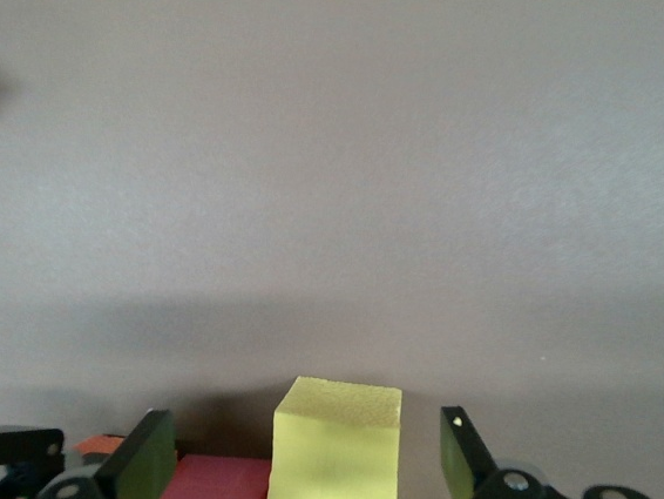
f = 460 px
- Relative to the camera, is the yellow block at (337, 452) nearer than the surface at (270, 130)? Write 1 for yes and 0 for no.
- 1
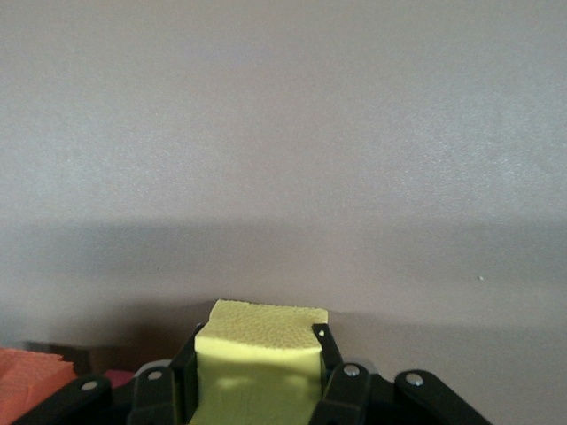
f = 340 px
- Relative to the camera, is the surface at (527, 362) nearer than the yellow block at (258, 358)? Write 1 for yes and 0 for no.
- 0
